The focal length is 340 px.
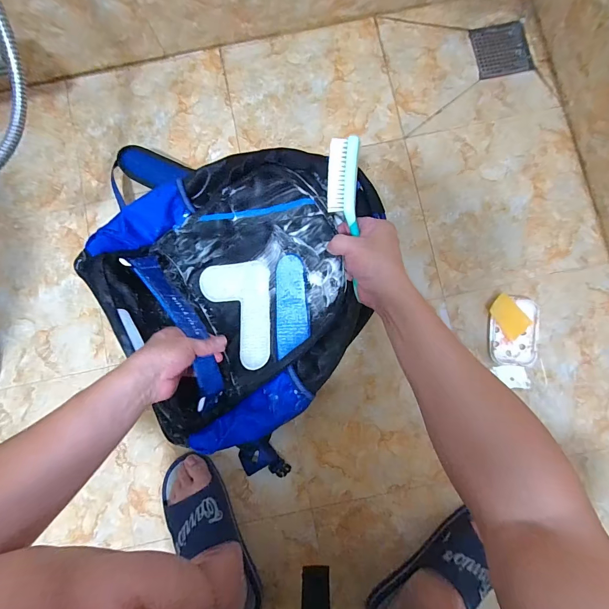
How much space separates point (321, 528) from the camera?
1.830ft

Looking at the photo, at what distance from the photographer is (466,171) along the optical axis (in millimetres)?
606

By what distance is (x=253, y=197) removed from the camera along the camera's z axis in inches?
19.40

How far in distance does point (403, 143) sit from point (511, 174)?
7.73 inches

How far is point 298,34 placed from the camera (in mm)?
636

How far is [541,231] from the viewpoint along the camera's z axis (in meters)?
0.58

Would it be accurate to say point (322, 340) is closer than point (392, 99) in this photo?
Yes

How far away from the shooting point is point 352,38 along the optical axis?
625 mm

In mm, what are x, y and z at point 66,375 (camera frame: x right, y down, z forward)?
(-413, 124, 589)

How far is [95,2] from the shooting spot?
0.52 m

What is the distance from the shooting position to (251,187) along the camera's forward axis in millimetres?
495

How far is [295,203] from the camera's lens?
0.45 metres

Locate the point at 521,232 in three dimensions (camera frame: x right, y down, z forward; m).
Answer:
(0.375, -0.125, 0.585)

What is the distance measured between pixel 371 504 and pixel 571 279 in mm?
507

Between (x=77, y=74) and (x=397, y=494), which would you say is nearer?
(x=397, y=494)

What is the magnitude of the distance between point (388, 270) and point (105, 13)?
61.5cm

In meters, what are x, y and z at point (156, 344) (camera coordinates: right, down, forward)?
(-0.173, 0.046, 0.396)

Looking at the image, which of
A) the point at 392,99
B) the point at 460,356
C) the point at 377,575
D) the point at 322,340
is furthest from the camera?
the point at 392,99

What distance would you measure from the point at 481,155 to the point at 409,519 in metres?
0.64

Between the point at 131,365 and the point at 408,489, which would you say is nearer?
the point at 131,365

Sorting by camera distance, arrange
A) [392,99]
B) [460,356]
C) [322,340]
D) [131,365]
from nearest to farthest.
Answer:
[460,356]
[131,365]
[322,340]
[392,99]

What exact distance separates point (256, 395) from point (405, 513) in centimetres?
32.4

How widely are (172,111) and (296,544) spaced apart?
79.2 centimetres
